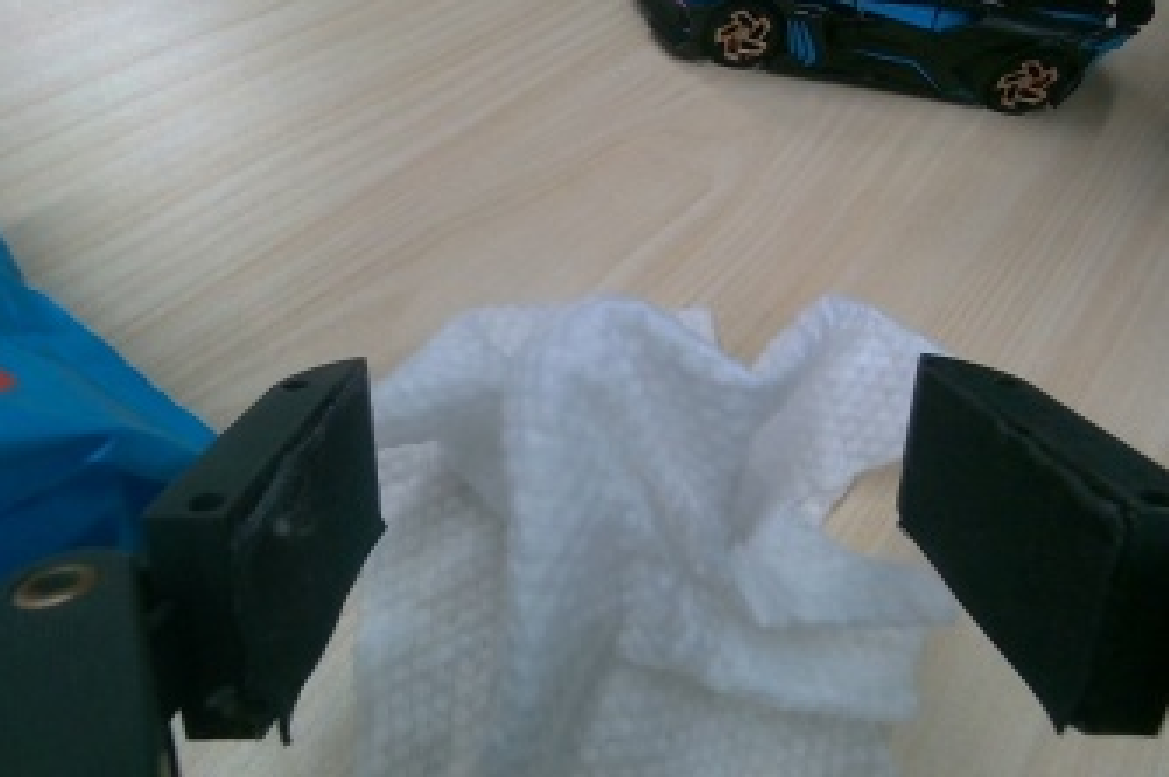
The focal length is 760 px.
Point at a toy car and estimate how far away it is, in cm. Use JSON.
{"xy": [978, 19], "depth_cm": 22.0}
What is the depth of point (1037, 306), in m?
0.195
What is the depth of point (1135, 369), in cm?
18.7
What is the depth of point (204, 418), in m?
0.152
